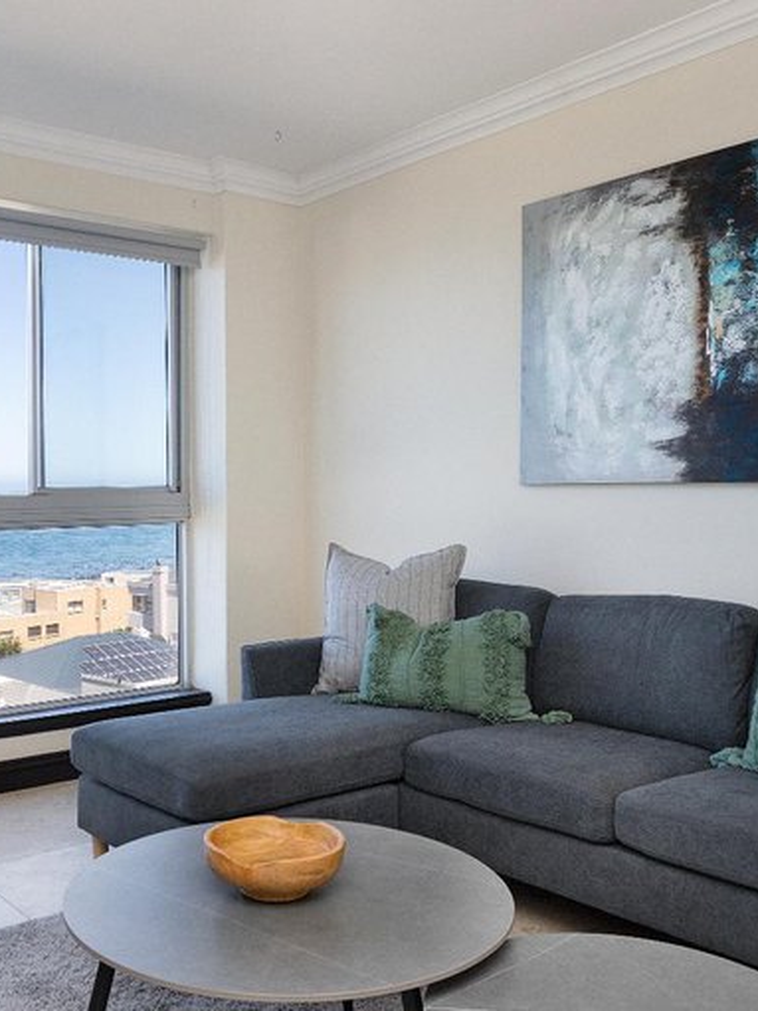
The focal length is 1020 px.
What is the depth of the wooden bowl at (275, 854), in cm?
201.8
